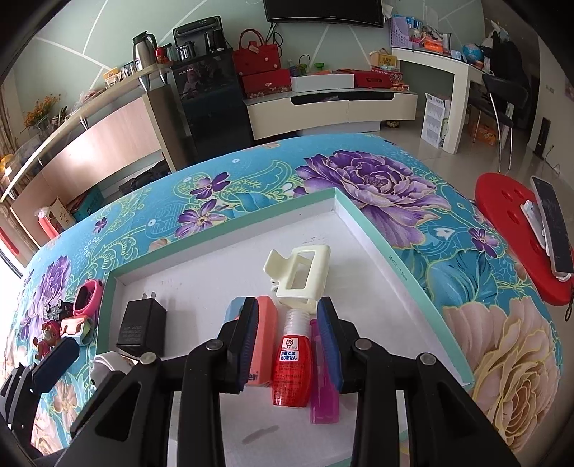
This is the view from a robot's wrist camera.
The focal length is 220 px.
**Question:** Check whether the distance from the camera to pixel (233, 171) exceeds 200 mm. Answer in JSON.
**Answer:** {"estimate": true}

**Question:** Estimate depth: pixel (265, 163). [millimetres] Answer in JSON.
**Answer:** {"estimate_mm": 337}

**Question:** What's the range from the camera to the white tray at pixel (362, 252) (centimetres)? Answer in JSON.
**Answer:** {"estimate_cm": 20.6}

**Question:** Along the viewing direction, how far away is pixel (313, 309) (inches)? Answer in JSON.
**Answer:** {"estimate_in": 6.3}

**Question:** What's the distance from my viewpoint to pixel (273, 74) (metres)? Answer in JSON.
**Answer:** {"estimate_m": 1.056}

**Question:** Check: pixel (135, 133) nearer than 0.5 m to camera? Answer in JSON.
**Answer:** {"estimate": false}

